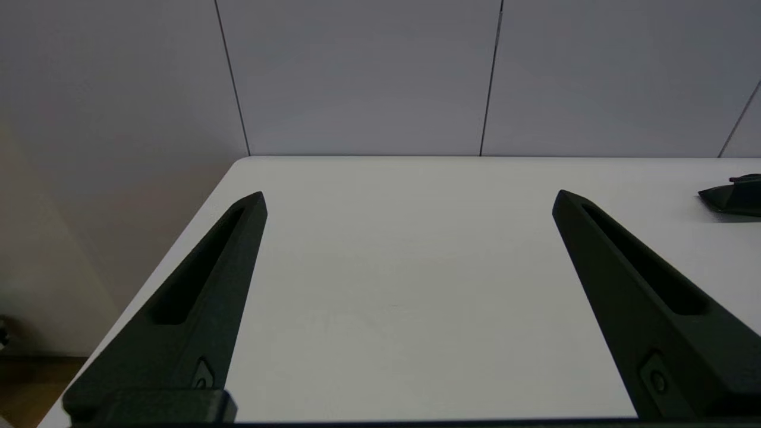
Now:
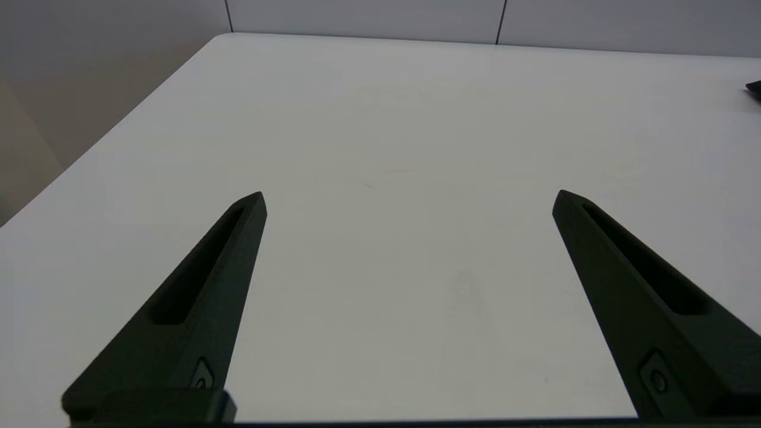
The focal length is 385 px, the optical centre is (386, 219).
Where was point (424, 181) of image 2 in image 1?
[418, 312]
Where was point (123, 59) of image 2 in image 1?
[156, 178]
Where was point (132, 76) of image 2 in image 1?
[163, 190]
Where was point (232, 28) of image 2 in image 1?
[249, 153]
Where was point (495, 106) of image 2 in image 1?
[479, 226]
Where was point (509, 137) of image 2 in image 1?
[490, 261]
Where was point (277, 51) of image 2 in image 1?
[290, 173]
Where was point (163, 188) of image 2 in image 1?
hidden
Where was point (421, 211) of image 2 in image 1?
[416, 345]
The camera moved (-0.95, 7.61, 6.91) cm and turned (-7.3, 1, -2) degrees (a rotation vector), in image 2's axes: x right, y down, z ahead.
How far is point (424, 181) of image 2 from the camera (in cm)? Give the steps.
In image 1: (418, 312)
Lens distortion: small
Without the rotation = (418, 312) rotated by (7.3, -1, 2) degrees = (408, 262)
Parallax in y = 262 - 181 = 81 px
Pixels from centre = 262 - 219 = 43 px
Depth = (focal length × move down - pixels from centre × move ahead) / parallax = (385 × 7.61 - 43 × 6.91) / 81 = (2929.85 - 297.13) / 81 = 2632.72 / 81 = 32.5 cm
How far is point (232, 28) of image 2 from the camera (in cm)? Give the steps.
In image 1: (249, 153)
Lens distortion: small
Without the rotation = (249, 153) rotated by (7.3, -1, 2) degrees = (240, 95)
Parallax in y = 95 - 28 = 67 px
Pixels from centre = 95 - 219 = -124 px
Depth = (focal length × move down - pixels from centre × move ahead) / parallax = (385 × 7.61 - (-124) × 6.91) / 67 = (2929.85 - (-856.84)) / 67 = 3786.69 / 67 = 56.5 cm
